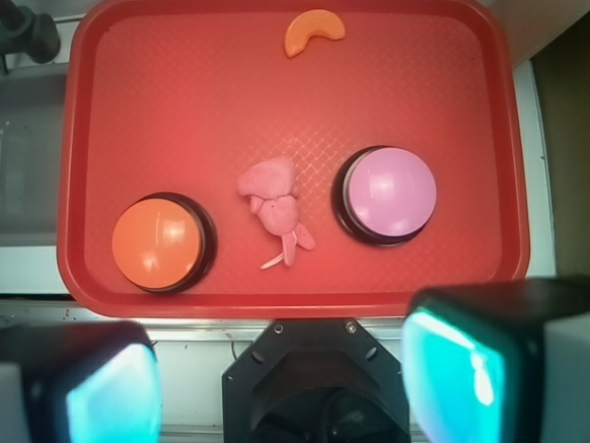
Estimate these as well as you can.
Relative to the camera, the surface at (x=64, y=311) sits at a depth of 284 mm.
The image puts the tray seen at (x=178, y=74) at a depth of 303 mm.
The distance from the camera to the plush toy seen at (x=277, y=214) is 266 mm.
From where the picture was taken, the surface at (x=56, y=220) is about 289 mm away.
As far as I can tell, the surface at (x=291, y=327) is 274 mm from the camera.
The camera sees the surface at (x=99, y=39) at a depth of 300 mm.
